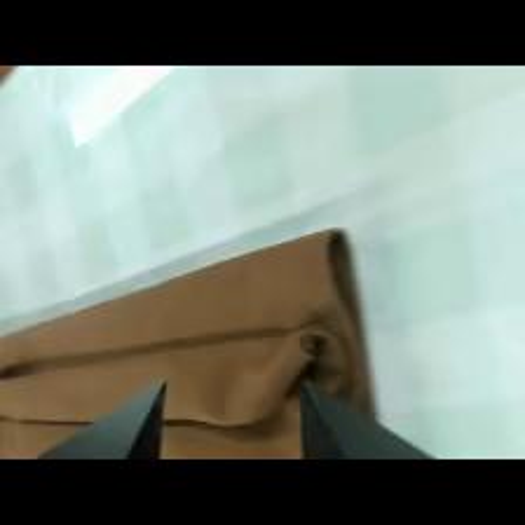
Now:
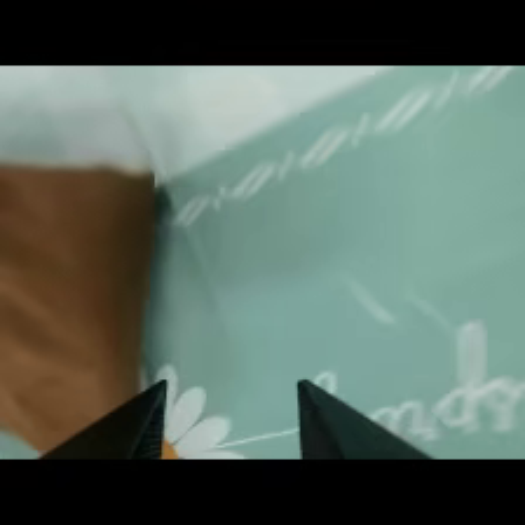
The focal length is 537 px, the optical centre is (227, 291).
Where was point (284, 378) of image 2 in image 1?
out of view
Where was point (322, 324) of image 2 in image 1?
out of view
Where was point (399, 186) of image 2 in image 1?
out of view
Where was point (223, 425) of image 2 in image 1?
out of view
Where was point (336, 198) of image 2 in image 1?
out of view
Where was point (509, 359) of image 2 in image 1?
out of view
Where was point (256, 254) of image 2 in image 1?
out of view
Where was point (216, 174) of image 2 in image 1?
out of view
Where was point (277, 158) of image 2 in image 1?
out of view
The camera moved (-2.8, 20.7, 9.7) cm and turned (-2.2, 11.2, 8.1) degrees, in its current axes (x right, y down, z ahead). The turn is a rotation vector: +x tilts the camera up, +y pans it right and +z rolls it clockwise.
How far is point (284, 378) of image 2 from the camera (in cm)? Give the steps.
Same point in image 1: out of view, so can't triangulate
Depth ≈ 26.3 cm
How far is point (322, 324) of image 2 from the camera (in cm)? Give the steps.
Same point in image 1: out of view, so can't triangulate
Depth ≈ 24.8 cm
